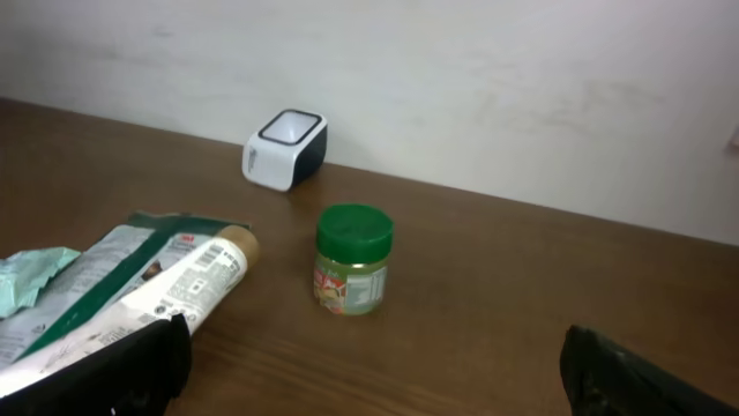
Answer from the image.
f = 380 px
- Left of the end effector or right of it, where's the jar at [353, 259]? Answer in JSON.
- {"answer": "left"}
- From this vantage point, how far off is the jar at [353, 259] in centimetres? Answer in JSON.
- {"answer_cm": 30.7}
